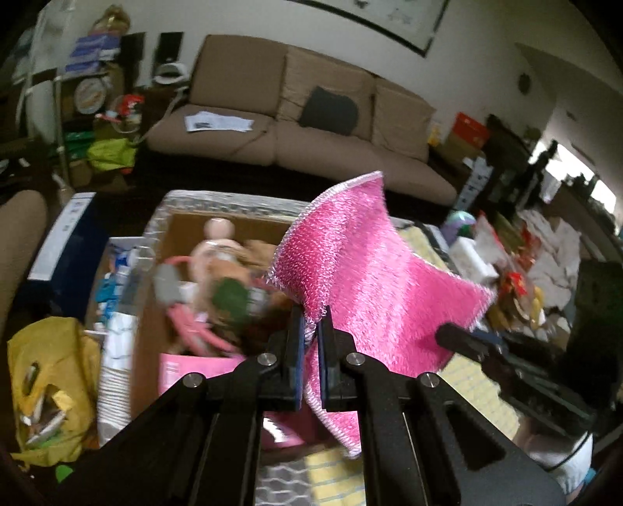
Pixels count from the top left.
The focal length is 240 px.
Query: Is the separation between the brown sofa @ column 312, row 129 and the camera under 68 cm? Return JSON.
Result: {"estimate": false}
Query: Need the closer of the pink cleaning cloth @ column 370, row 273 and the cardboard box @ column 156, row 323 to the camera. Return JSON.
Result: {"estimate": "pink cleaning cloth"}
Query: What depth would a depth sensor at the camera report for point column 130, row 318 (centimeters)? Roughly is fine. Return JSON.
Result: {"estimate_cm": 29}
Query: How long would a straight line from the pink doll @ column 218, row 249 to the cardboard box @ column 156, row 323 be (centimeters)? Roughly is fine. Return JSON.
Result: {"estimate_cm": 12}
